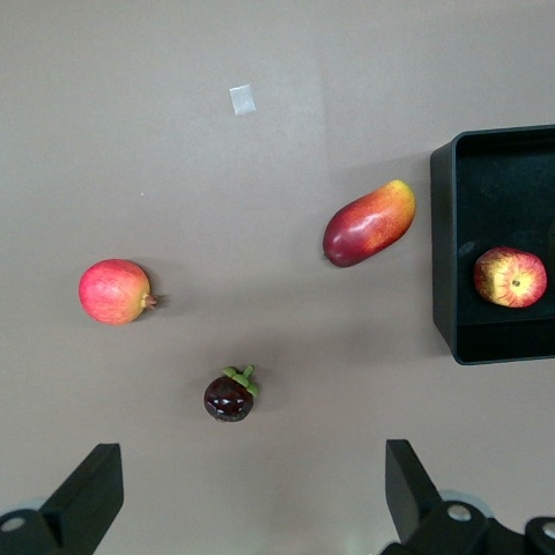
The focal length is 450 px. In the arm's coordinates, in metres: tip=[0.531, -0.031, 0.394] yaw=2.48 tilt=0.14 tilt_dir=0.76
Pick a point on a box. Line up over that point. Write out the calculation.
Box: at (443, 256)
Spot straight below the gripper: (282, 260)
Gap right in the image ≈ 0.182 m
Gap up in the image ≈ 0.011 m
Image right, in the arm's axes = (cos(yaw), sin(yaw)) = (cos(2.48), sin(2.48)) = (-0.789, 0.614)
Image up, in the arm's axes = (-sin(yaw), cos(yaw)) = (-0.614, -0.789)
Move = gap right × image right + gap up × image up = 0.182 × (-0.789, 0.614) + 0.011 × (-0.614, -0.789) = (-0.150, 0.103) m
New position = tip + move = (0.531, -0.031) + (-0.150, 0.103) = (0.381, 0.072) m
Length of the move = √((-0.150)² + 0.103²) = 0.182 m
Lined up to begin with (within 0.02 m)? 0.182 ≥ 0.02, so no
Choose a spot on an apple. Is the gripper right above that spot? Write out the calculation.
Apple: at (511, 278)
Spot straight below the gripper: (282, 260)
Gap right in the image ≈ 0.254 m
Gap up in the image ≈ -0.012 m
Image right, in the arm's axes = (cos(yaw), sin(yaw)) = (cos(2.48), sin(2.48)) = (-0.789, 0.614)
Image up, in the arm's axes = (-sin(yaw), cos(yaw)) = (-0.614, -0.789)
Move = gap right × image right + gap up × image up = 0.254 × (-0.789, 0.614) + (-0.012) × (-0.614, -0.789) = (-0.193, 0.165) m
New position = tip + move = (0.531, -0.031) + (-0.193, 0.165) = (0.338, 0.134) m
Length of the move = √((-0.193)² + 0.165²) = 0.254 m
Lined up (within 0.02 m)? 0.254 ≥ 0.02, so no
